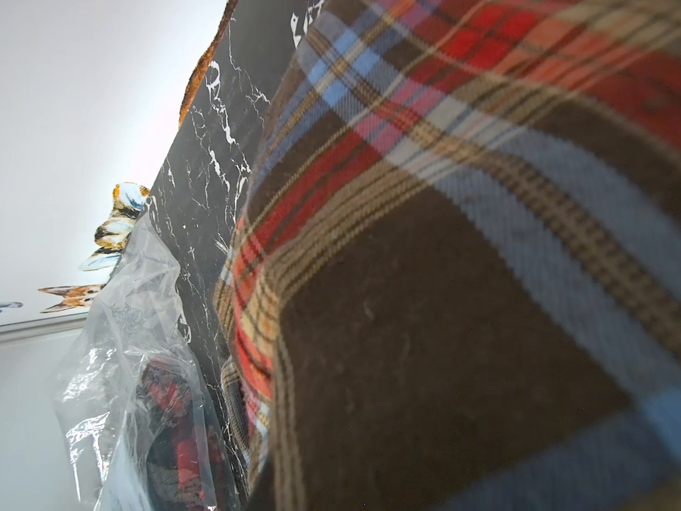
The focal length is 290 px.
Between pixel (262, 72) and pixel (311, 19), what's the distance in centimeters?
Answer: 5.7
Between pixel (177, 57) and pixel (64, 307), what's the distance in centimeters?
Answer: 69.5
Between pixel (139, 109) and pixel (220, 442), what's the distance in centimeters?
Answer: 36.5
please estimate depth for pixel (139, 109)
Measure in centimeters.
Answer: 32.3
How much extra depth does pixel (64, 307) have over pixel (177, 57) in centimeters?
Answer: 36.7
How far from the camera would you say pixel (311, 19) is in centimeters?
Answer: 19.4
